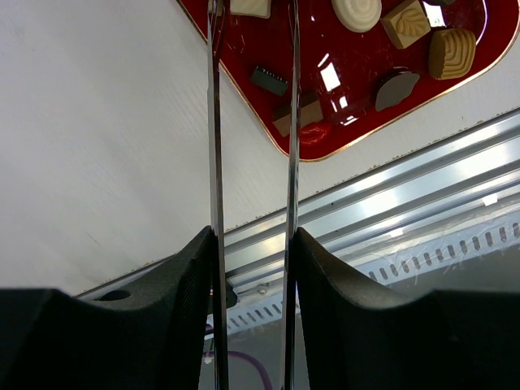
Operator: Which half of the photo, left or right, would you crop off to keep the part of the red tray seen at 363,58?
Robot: Left
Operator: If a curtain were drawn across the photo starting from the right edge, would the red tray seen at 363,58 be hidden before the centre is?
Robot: Yes
